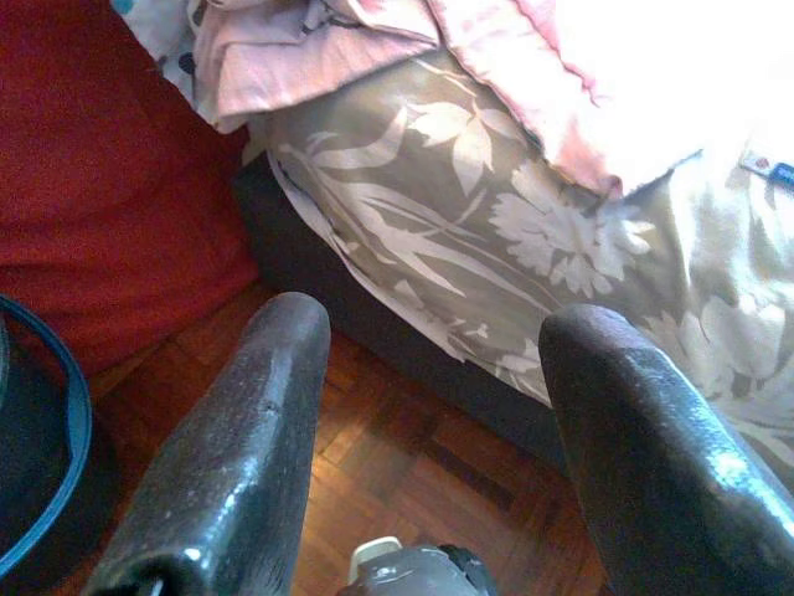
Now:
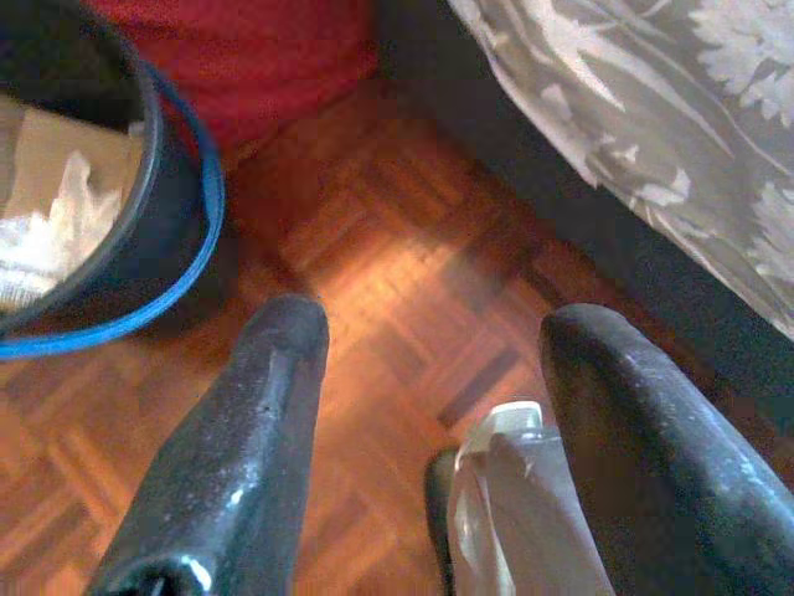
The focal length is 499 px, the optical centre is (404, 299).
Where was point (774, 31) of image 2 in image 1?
[552, 229]
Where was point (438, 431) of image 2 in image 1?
out of view
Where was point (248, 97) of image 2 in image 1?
[124, 318]
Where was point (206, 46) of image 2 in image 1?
[75, 279]
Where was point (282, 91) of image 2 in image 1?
[160, 308]
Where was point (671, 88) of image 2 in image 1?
[496, 275]
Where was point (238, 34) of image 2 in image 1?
[109, 264]
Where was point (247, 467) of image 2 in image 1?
on the gripper
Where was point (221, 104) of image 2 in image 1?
[95, 329]
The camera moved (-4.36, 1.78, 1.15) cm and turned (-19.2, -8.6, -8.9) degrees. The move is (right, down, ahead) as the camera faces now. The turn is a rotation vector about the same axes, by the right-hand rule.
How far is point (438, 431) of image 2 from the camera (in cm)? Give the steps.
Match in image 1: out of view, so can't triangulate
Depth ≈ 60.0 cm
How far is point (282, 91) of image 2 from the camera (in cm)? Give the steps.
Match in image 1: (160, 308)
Lens distortion: small
Without the rotation = (160, 308) rotated by (19.2, 8.6, 8.9) degrees = (250, 107)
Parallax in x = 250 − 282 = -32 px
Pixels from centre = 250 − 404 = -154 px
Depth = (focal length × move right − pixels from centre × move ahead) / parallax = (499 × (-4.36) − (-154) × 1.15) / (-32) = (-2175.64 − (-177.1)) / (-32) = -1998.54 / (-32) = 62.5 cm
